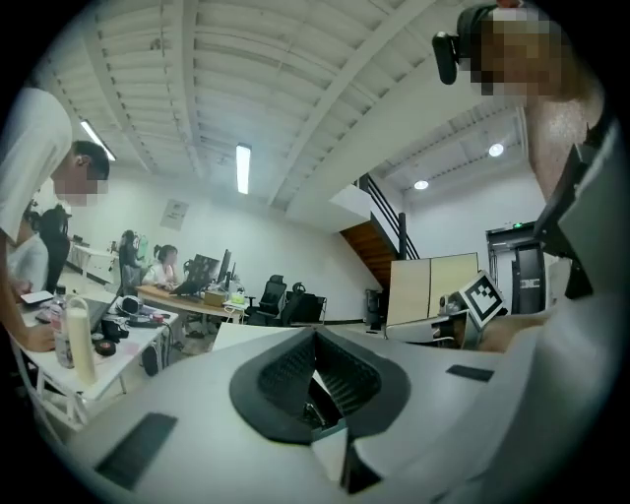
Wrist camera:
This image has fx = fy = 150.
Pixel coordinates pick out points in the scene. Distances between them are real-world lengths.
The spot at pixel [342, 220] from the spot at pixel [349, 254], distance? Looks like 1.81 m.
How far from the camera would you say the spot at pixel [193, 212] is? The camera is 2.78 m from the spot at pixel [193, 212].
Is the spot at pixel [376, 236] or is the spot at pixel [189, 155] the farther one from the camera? The spot at pixel [376, 236], by depth.
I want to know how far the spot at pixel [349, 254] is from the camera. Estimated at 5.11 m.
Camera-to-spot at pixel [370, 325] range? Roughly 4.54 m.
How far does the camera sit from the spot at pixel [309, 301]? Roughly 3.51 m.
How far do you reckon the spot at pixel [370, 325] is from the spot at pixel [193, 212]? Best guess: 6.00 m.
